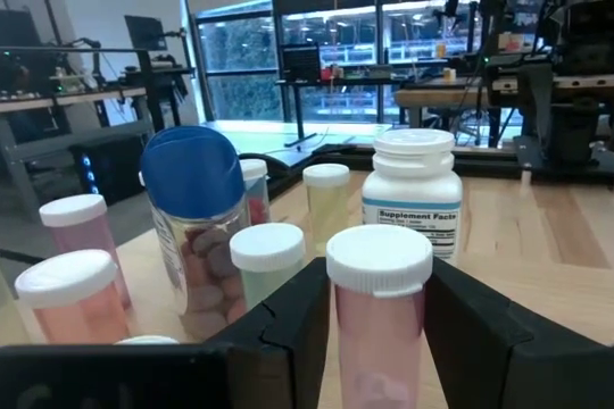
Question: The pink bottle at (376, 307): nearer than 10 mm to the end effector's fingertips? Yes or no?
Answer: no

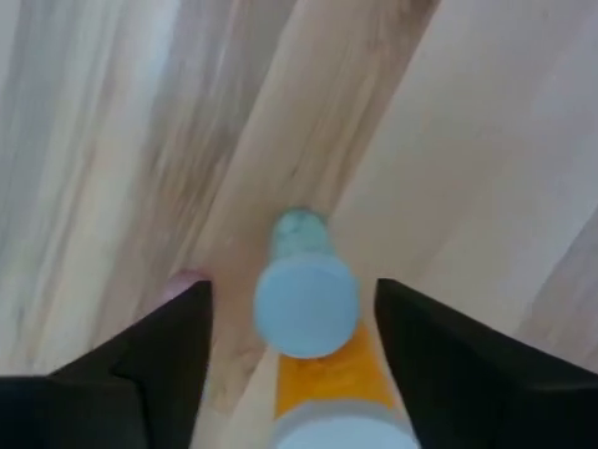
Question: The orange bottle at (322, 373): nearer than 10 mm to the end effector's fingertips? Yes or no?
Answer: no

